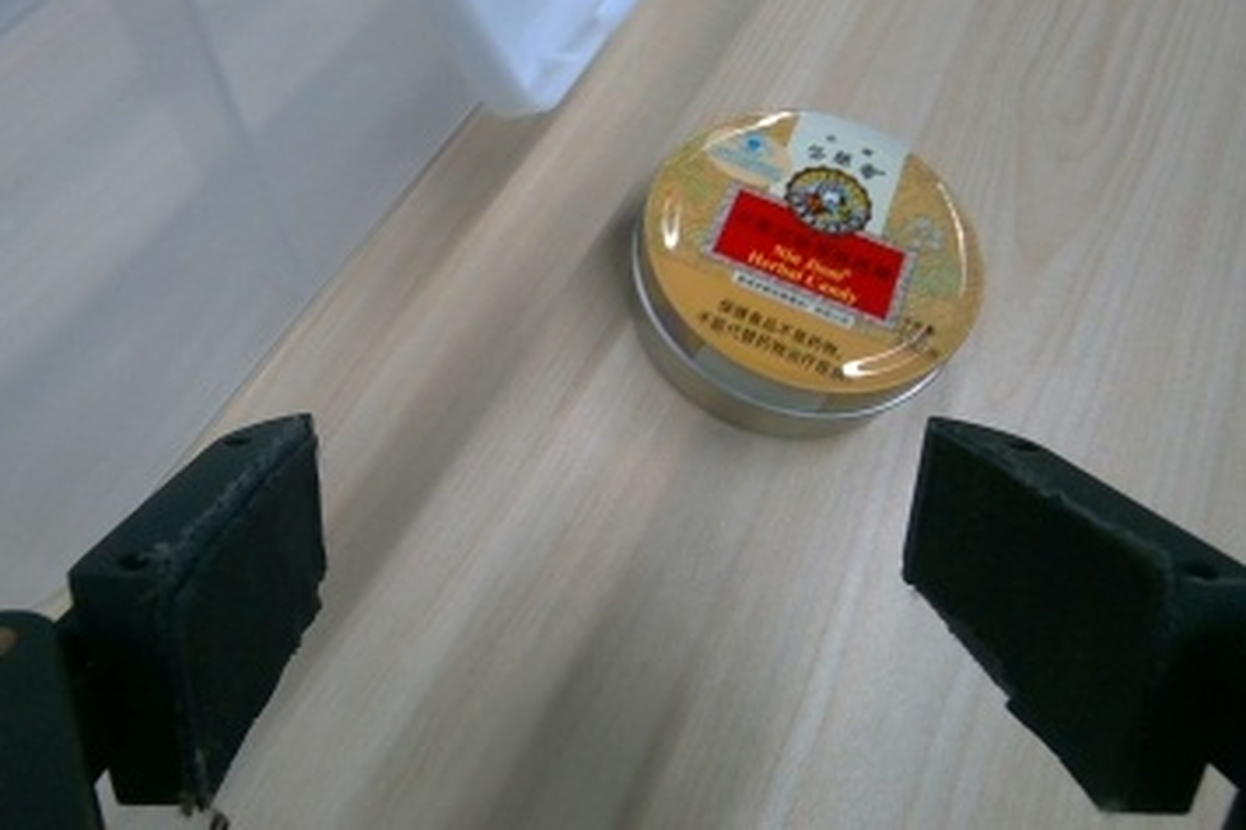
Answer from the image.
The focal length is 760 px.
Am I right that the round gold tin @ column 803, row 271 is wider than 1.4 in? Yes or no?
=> yes
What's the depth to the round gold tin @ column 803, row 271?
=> Roughly 15.2 cm.
